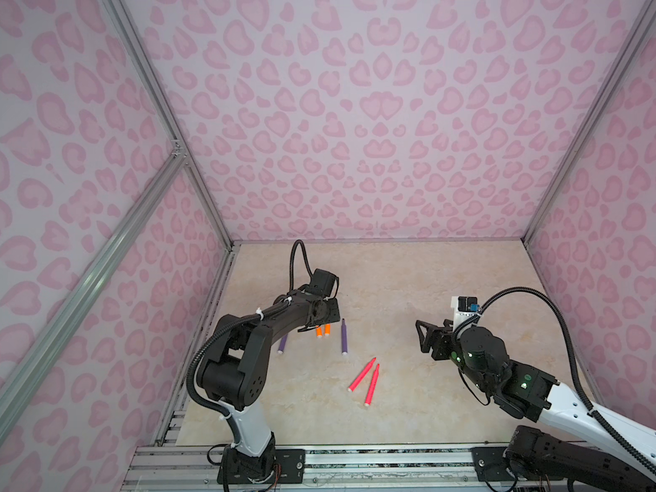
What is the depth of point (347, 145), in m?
0.977
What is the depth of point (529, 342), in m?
0.965
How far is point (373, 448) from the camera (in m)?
0.781
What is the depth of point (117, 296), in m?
0.731
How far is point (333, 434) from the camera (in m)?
0.801
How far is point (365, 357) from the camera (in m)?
0.929
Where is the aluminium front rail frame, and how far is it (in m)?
(396, 474), 0.739 m
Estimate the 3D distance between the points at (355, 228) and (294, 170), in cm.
32.3
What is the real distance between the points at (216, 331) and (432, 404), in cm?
60.1
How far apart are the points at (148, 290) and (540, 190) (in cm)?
127.0
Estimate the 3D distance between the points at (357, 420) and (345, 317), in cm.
30.9
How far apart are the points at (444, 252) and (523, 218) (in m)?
0.328
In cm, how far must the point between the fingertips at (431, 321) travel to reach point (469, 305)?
13.9
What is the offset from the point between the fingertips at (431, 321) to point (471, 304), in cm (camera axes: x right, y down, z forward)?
5.6, -5.6, -11.6
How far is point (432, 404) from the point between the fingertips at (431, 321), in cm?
25.4
